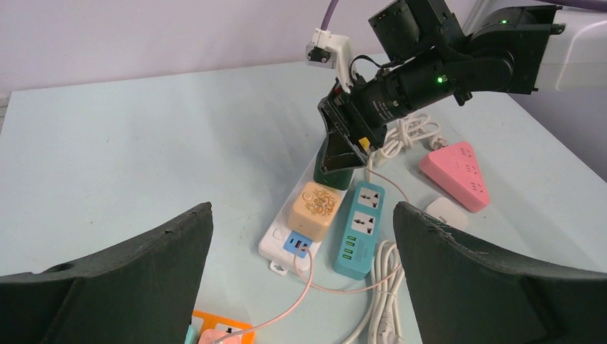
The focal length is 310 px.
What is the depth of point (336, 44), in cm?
35.5
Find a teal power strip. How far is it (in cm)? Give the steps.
Pixel: (359, 240)
Opposite edges: (345, 226), (377, 235)
Apparent size = sqrt((377 - 345)**2 + (235 - 226)**2) = 33 px
Physical size ~ 5.0 cm
Depth = focal length * physical size / apparent size = 310 * 5.0 / 33 = 47.0 cm
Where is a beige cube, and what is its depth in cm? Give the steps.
Pixel: (317, 203)
Opposite edges: (302, 234), (326, 186)
Apparent size = sqrt((326 - 302)**2 + (234 - 186)**2) = 54 px
Physical size ~ 7.5 cm
Depth = focal length * physical size / apparent size = 310 * 7.5 / 54 = 43.1 cm
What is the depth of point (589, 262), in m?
0.521
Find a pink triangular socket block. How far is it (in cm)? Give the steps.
Pixel: (449, 165)
Opposite edges: (443, 148), (463, 206)
Apparent size = sqrt((463 - 443)**2 + (206 - 148)**2) = 61 px
Physical size ~ 11.1 cm
Depth = focal length * physical size / apparent size = 310 * 11.1 / 61 = 56.4 cm
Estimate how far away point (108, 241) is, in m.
0.438
